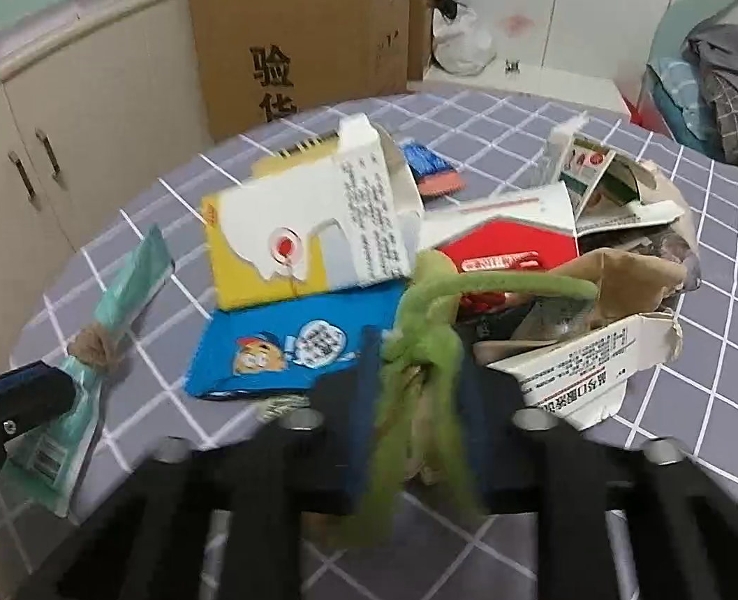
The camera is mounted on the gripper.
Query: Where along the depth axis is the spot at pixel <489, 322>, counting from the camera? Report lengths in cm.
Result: 14.4 centimeters
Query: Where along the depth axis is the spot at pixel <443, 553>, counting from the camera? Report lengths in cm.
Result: 13.1 centimeters
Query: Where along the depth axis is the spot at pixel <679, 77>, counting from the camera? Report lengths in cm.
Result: 93.1 centimeters
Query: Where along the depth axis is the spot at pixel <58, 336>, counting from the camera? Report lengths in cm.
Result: 19.4 centimeters
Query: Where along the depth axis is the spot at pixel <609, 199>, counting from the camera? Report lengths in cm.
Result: 19.4 centimeters
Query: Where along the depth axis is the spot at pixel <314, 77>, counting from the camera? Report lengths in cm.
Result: 82.5 centimeters
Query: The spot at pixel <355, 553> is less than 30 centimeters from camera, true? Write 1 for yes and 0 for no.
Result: 1
